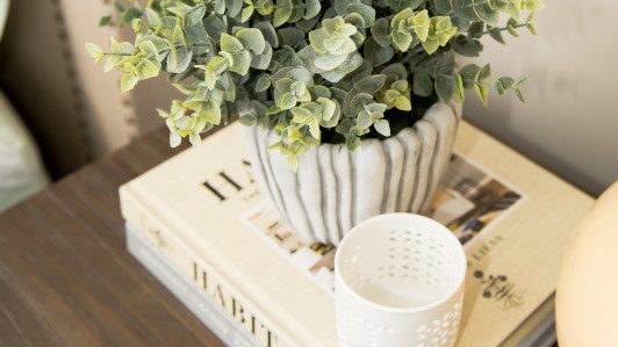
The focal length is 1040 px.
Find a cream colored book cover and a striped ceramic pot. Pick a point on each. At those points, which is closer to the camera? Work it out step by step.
Cream colored book cover: at (299, 276), depth ~ 72.2 cm
Striped ceramic pot: at (356, 174), depth ~ 65.5 cm
Compare the depths: 65.5 < 72.2
Closer: striped ceramic pot
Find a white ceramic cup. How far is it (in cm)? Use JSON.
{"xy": [399, 295], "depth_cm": 68.6}
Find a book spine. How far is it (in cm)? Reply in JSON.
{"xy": [256, 325], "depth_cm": 70.7}
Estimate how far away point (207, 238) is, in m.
0.745
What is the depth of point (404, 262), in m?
0.691
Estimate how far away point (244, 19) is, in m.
0.609
